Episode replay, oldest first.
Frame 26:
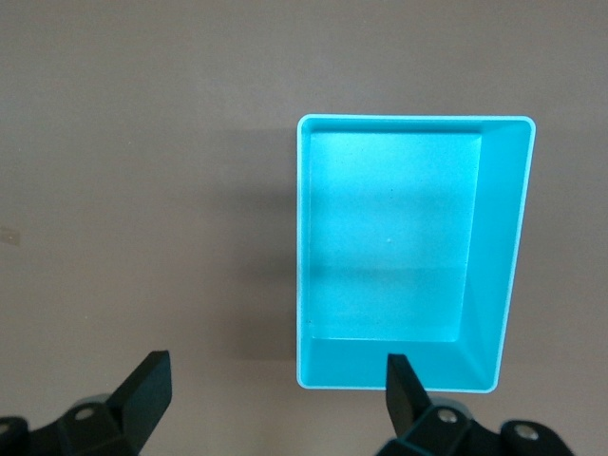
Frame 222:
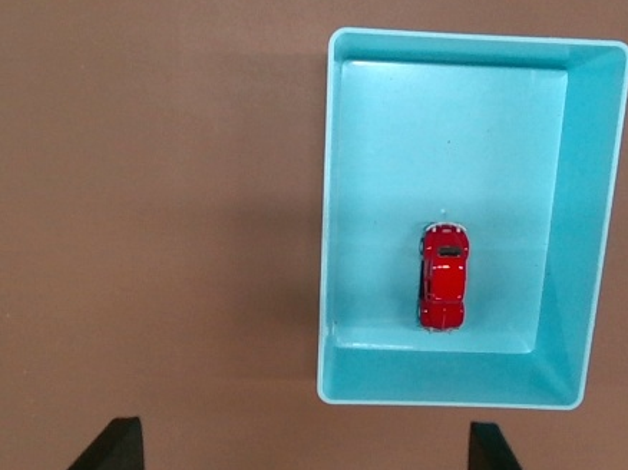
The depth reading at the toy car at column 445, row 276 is 0.499 m.
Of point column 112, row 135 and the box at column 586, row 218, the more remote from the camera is point column 112, row 135.
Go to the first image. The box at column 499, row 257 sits 0.425 m from the camera.
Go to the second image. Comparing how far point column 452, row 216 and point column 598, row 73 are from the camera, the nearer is point column 598, row 73.
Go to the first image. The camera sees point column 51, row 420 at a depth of 0.584 m.
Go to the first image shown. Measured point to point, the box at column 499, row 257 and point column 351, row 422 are 0.340 m apart.
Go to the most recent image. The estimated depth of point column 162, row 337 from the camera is 0.592 m.
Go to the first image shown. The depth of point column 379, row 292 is 0.517 m.
